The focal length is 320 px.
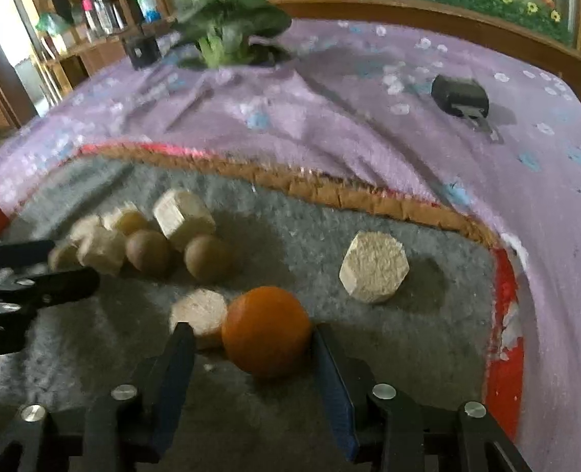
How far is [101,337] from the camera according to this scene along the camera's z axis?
0.438 ft

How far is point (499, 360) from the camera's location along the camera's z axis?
10.6cm

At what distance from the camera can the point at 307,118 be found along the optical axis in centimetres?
22.9

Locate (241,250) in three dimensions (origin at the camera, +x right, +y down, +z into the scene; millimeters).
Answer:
(-25, 8, 161)

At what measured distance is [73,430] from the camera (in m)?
0.052

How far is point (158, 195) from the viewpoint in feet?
0.641

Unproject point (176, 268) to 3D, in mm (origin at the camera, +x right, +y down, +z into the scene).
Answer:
(-60, 17, 157)

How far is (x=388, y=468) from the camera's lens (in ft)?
0.166

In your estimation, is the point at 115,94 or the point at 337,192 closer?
the point at 337,192

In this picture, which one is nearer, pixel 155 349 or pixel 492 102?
pixel 155 349

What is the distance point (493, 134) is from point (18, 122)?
13.469ft

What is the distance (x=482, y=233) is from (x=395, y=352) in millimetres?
77

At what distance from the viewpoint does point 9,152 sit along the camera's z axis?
347 millimetres

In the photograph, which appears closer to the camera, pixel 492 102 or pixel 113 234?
pixel 113 234

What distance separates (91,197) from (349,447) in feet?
0.762

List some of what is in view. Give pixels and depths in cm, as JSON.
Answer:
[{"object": "round orange mandarin", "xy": [264, 331], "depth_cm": 10.2}]

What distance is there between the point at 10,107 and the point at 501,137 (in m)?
4.093

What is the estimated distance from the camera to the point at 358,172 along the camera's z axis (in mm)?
190
